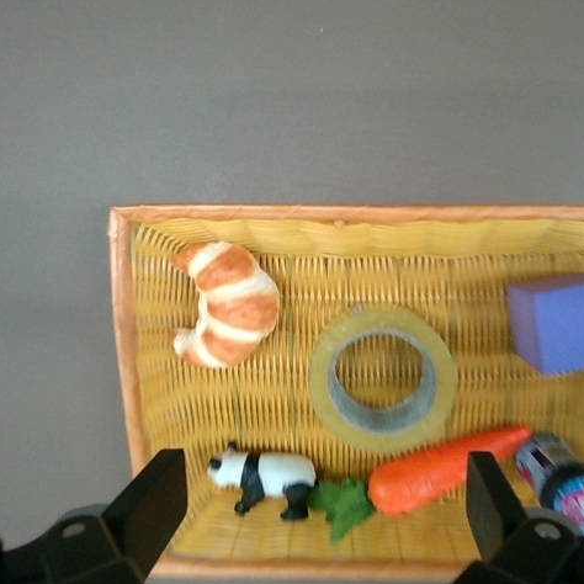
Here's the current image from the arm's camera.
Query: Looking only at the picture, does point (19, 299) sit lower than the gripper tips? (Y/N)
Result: N.
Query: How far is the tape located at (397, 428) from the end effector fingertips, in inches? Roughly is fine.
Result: Approximately 9 inches.
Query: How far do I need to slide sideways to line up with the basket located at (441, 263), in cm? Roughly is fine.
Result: 8 centimetres right, approximately.
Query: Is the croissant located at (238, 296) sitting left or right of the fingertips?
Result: left
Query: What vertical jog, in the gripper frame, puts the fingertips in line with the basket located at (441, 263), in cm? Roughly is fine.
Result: Go 7 centimetres up.
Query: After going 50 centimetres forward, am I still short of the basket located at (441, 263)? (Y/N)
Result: N
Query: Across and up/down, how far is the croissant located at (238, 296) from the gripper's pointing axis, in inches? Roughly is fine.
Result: Shift 3 inches left and 2 inches up.
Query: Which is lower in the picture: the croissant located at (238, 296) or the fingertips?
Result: In the picture, the fingertips appear lower than the croissant located at (238, 296).
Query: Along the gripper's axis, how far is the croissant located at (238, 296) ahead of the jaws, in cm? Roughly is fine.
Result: 19 centimetres forward.
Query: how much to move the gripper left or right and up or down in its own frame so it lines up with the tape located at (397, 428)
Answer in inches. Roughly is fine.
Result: The gripper should go 2 inches right and 2 inches down.
